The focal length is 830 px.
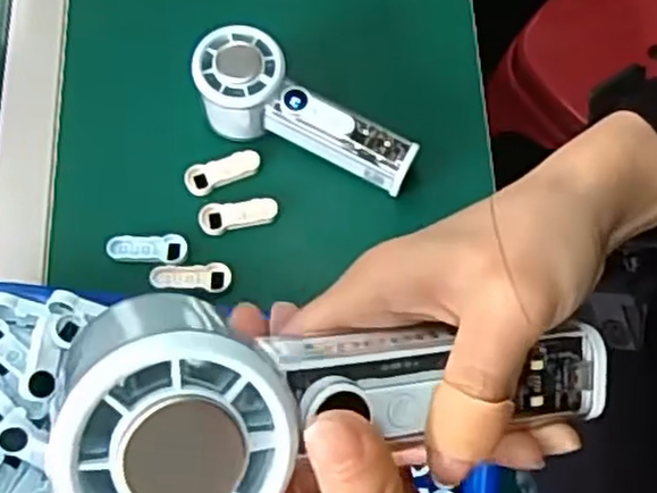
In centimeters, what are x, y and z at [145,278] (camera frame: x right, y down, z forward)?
(-11.7, 2.1, 53.5)

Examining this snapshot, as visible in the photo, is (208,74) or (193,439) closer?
(193,439)

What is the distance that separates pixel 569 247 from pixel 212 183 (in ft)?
1.180

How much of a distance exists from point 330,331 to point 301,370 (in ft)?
0.095

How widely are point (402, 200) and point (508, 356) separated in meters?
0.344

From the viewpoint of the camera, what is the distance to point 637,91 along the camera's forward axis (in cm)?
27.3

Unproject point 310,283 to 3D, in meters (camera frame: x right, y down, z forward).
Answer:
(-0.012, 0.024, 0.536)

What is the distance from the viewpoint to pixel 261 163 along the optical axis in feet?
1.845

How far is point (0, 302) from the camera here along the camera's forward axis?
49.9cm

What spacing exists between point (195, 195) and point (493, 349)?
1.224 ft

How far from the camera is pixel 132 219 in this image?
1.822 ft

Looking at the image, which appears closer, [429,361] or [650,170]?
[429,361]

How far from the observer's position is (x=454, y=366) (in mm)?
216

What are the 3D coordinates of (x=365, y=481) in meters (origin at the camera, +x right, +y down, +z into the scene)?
(0.009, 0.058, 0.205)

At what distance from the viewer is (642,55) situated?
956mm

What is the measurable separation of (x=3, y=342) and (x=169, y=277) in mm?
104

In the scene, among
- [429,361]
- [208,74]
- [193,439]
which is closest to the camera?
[193,439]

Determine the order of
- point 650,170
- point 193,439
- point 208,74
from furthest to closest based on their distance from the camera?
point 208,74, point 650,170, point 193,439

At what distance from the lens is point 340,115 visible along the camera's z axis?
52.8 cm

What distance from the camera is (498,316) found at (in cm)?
21.7

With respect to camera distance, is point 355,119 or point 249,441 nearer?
point 249,441

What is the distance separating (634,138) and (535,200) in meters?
0.046

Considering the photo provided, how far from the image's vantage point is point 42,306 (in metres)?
0.503
